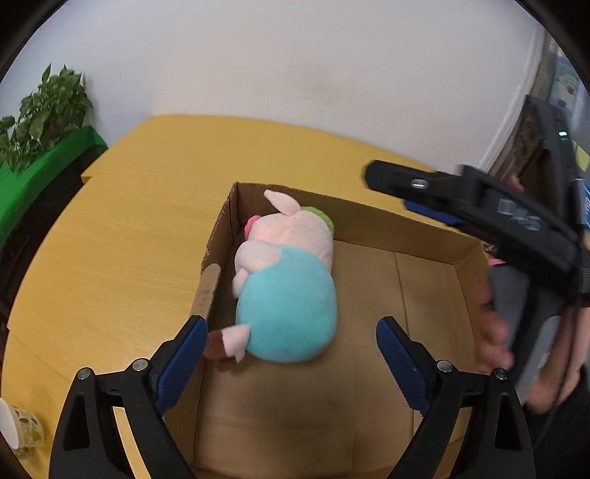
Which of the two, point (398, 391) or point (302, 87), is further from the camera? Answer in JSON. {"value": "point (302, 87)"}
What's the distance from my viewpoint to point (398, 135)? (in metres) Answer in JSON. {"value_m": 0.677}
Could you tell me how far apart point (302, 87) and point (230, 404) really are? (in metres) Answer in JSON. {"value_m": 0.783}
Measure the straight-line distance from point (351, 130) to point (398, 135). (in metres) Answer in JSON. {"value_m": 0.179}
